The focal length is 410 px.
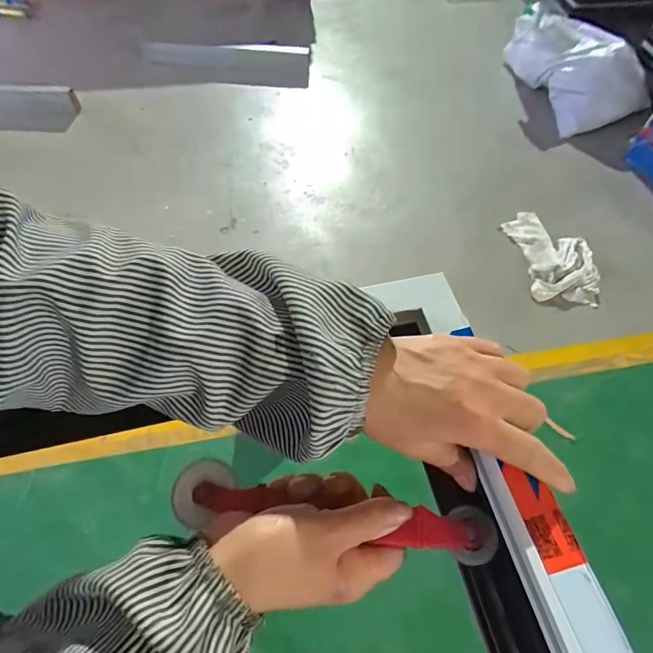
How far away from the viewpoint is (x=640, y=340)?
1371mm

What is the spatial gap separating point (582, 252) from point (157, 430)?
1532 millimetres

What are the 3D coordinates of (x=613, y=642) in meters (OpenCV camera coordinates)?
(0.142, 0.156, 0.203)

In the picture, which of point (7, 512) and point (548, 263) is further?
point (548, 263)

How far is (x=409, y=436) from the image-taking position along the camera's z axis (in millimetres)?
238

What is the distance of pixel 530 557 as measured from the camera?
22.3 cm

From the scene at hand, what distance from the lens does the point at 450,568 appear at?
0.886 m

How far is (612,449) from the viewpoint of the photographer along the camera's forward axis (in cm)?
115.9

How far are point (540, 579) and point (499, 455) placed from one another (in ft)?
0.216

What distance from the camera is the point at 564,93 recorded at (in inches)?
75.88

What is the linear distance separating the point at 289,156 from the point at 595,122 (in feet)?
4.786

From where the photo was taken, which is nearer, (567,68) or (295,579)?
(295,579)

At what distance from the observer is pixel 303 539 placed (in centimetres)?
21.5

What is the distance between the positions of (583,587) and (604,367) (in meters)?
1.291

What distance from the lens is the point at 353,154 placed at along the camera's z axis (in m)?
1.871

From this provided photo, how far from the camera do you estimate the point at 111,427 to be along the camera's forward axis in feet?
1.040

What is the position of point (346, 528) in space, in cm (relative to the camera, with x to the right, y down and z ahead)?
(1.1, 11.0, 22.4)

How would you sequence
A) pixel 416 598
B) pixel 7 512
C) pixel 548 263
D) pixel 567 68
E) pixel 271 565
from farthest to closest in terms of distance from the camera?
pixel 567 68, pixel 548 263, pixel 7 512, pixel 416 598, pixel 271 565

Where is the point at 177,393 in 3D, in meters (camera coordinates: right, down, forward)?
(-0.088, 0.040, 0.243)

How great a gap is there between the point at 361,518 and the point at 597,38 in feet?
7.895

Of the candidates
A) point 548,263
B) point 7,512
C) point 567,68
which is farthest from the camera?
point 567,68

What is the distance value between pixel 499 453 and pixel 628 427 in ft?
4.005
